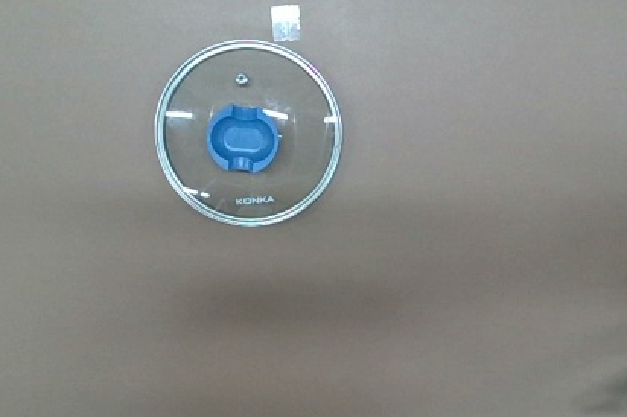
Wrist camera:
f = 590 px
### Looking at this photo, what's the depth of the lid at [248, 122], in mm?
Roughly 497 millimetres.

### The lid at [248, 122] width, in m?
Somewhere near 0.171 metres.

